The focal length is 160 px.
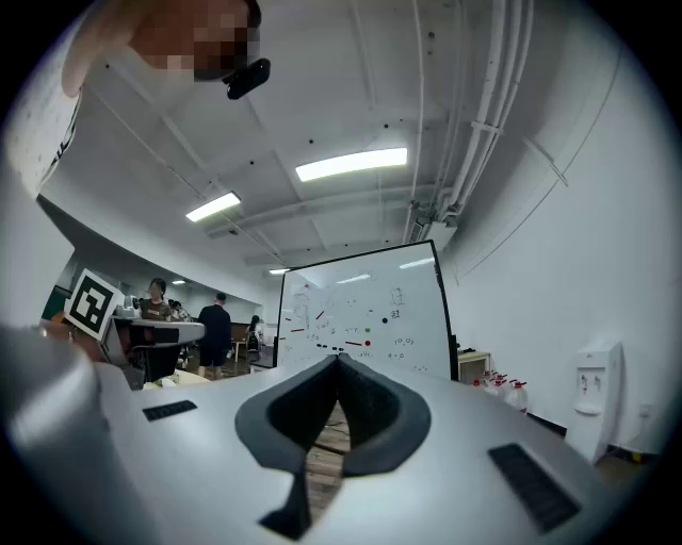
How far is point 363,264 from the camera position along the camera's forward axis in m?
1.07

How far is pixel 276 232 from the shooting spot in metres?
3.65

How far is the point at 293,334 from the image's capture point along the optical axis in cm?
113.0

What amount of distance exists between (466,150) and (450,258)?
2360mm

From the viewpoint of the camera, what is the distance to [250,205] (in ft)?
9.74

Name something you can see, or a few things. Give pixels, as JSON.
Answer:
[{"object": "water dispenser", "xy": [596, 386]}]

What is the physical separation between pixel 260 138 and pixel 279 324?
246.1 centimetres

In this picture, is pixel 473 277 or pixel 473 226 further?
pixel 473 277

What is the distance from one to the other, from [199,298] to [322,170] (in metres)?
5.11

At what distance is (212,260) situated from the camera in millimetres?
3645

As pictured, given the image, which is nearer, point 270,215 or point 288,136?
point 288,136

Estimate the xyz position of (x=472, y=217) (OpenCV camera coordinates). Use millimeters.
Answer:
(2290, -973, 2251)

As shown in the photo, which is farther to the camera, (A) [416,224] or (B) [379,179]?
(A) [416,224]

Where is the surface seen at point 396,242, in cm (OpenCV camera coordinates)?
(141.6, -79.2, 388.3)

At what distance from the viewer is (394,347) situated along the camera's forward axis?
812 millimetres

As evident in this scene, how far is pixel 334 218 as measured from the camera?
10.633 ft

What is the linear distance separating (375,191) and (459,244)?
2055 mm

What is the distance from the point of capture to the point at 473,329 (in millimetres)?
2451
